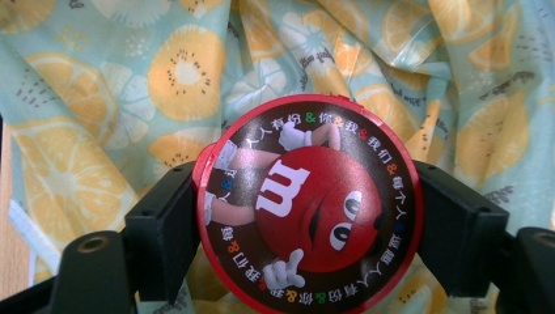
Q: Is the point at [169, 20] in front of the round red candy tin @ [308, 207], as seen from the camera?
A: no
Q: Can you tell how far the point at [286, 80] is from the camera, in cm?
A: 16.1 cm
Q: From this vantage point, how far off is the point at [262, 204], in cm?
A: 6.9 cm
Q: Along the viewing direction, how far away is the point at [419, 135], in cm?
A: 13.9 cm
